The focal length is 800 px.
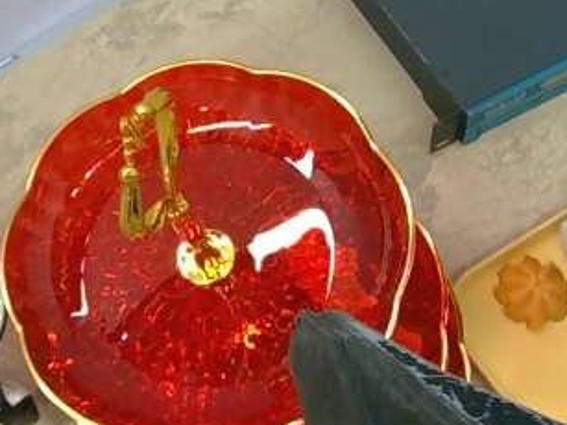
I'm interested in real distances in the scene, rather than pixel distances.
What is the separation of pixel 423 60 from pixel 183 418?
34.5cm

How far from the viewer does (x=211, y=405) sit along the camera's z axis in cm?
29.1

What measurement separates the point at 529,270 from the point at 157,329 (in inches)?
11.76

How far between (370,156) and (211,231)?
0.221 feet

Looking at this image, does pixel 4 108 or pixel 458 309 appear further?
pixel 4 108

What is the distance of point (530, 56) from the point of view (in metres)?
0.550

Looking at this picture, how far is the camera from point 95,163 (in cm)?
33.3

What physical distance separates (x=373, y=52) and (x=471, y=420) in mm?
537

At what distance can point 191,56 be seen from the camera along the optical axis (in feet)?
2.073

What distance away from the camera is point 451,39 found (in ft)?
1.843

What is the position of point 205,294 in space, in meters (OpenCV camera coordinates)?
(-0.031, 0.032, 0.312)

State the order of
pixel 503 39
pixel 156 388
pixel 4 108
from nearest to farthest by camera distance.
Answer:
pixel 156 388 < pixel 503 39 < pixel 4 108

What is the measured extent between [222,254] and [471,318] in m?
0.256

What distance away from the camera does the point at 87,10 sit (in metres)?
0.664

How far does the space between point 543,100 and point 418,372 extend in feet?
1.641

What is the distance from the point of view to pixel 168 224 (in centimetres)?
31.9

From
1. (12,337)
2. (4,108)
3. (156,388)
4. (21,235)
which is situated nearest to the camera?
(156,388)

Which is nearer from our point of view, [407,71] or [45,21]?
[407,71]

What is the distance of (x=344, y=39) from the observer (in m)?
0.621

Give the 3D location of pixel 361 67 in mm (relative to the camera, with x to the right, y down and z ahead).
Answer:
(54, -107, 611)

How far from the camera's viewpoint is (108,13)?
658mm

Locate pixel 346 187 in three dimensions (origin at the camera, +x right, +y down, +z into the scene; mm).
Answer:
(22, -10, 317)

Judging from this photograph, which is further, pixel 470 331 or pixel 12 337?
pixel 470 331
